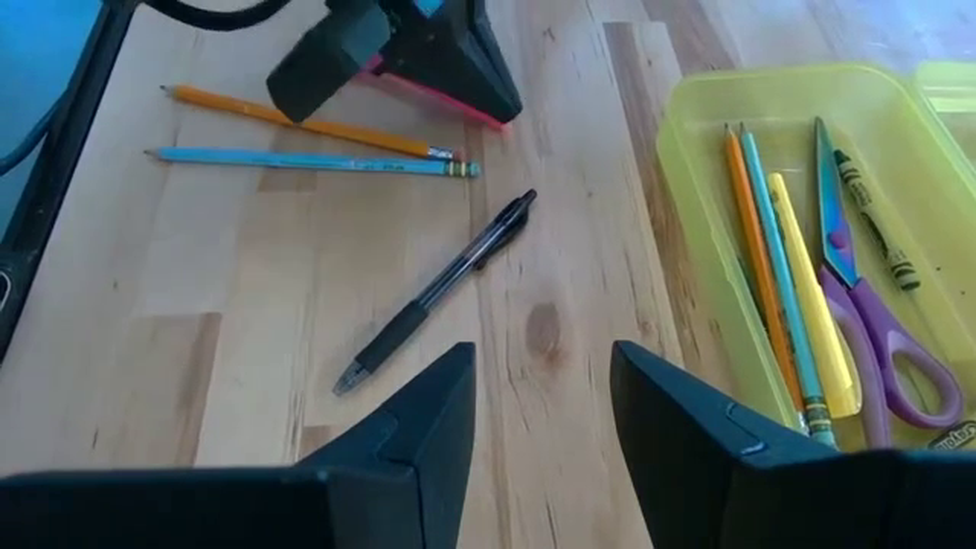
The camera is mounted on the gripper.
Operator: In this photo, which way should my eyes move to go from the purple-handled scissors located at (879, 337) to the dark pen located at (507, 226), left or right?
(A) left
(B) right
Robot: A
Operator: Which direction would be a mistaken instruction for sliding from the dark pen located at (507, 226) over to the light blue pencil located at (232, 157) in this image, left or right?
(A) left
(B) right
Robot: B
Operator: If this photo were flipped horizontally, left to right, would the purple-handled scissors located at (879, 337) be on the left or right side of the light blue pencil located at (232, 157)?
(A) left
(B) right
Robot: A
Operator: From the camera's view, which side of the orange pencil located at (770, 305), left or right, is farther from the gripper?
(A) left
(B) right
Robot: B
